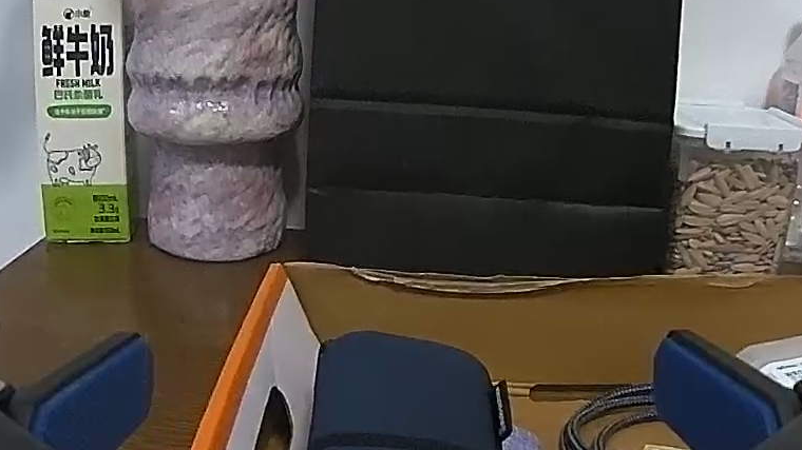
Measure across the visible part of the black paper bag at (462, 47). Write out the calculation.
Actual size ≈ 25.1 cm
Edges: (311, 41), (677, 57)
Size in pixels = √((677 − 311)² + (57 − 41)²) = 366 px
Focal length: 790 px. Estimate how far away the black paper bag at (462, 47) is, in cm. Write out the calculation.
Distance = focal length × actual size / size in pixels = 790 × 25.1 / 366 = 54.2 cm
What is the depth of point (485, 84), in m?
0.536
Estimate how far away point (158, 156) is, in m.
0.575
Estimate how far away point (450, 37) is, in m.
0.532
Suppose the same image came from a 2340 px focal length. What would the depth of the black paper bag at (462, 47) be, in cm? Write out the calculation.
Distance = focal length × actual size / size in pixels = 2340 × 25.1 / 366 = 160.5 cm
